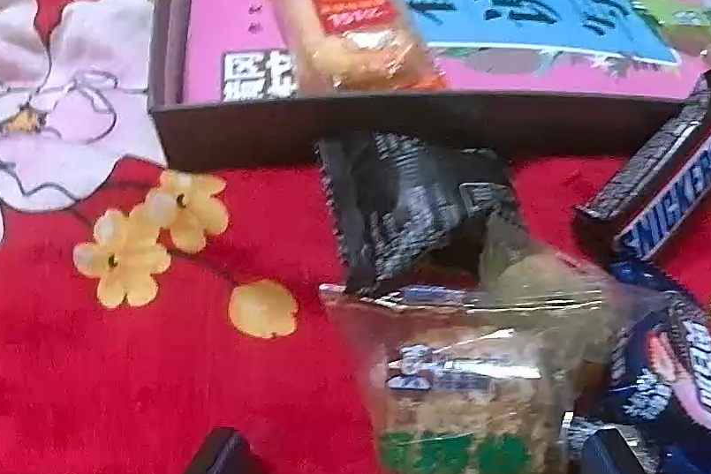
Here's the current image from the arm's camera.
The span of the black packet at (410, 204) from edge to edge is 5cm.
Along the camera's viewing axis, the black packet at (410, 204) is 13cm out.
